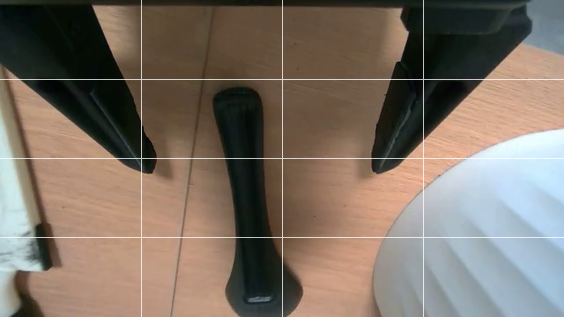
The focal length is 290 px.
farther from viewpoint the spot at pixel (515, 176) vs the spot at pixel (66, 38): The spot at pixel (515, 176).
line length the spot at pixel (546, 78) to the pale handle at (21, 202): 260 millimeters.
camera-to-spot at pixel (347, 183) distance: 152 millimeters.
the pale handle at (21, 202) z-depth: 138 millimeters.
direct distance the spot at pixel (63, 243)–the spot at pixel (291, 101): 149 millimeters.
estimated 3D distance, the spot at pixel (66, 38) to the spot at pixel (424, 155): 154 millimeters.
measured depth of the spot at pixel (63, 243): 159 millimeters.
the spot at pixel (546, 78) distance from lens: 137 millimeters.
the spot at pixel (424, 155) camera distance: 151 millimeters.
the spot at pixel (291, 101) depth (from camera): 137 millimeters.
